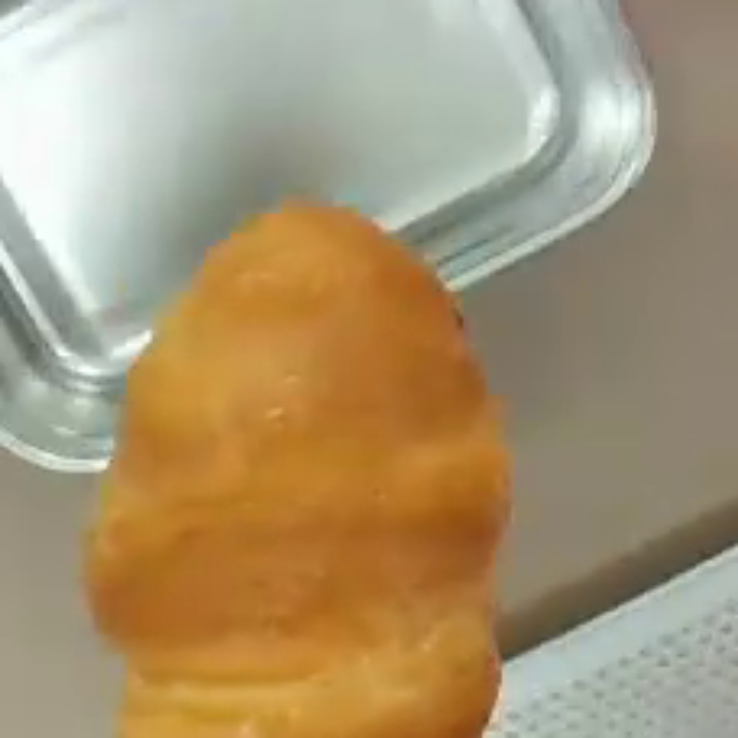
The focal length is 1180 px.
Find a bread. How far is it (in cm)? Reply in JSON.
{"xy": [305, 490], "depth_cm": 10.0}
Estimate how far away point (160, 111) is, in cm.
32.2
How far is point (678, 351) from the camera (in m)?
0.35
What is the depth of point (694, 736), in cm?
37.9
